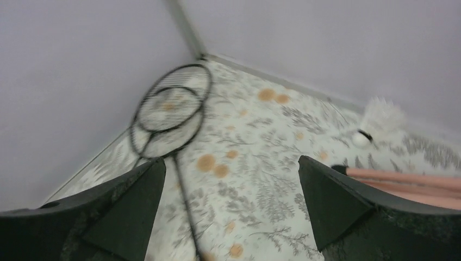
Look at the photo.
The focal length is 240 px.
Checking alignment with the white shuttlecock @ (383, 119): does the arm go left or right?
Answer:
The white shuttlecock @ (383, 119)? right.
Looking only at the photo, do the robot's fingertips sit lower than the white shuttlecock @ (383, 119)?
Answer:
Yes.
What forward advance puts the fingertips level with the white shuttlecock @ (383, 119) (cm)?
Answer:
That'd be 16.7 cm.
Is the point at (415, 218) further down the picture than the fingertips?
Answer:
Yes.
